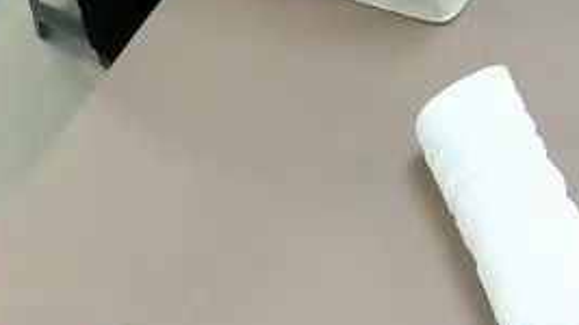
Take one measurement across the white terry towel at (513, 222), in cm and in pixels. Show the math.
True span: about 8.0 cm
Opposite edges: (466, 243), (570, 198)
Span in the image = sqrt((570 - 466)^2 + (243 - 198)^2) = 113 px
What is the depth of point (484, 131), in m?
0.551
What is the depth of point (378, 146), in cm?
64.0
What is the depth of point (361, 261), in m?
0.583
